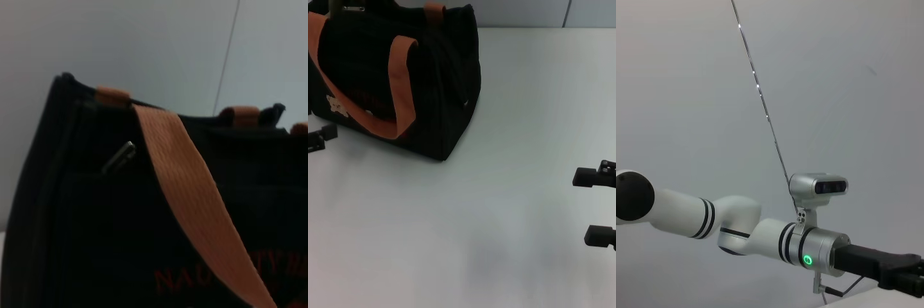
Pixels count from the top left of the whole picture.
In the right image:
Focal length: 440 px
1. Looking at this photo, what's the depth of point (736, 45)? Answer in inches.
Close to 36.0 inches.
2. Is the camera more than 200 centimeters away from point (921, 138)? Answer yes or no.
No
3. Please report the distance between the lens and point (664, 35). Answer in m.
Roughly 0.893 meters.
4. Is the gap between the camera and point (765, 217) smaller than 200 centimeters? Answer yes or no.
Yes
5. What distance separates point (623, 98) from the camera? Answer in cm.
Around 87.6 centimeters.
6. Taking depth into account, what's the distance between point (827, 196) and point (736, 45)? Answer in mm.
Just about 442 millimeters.
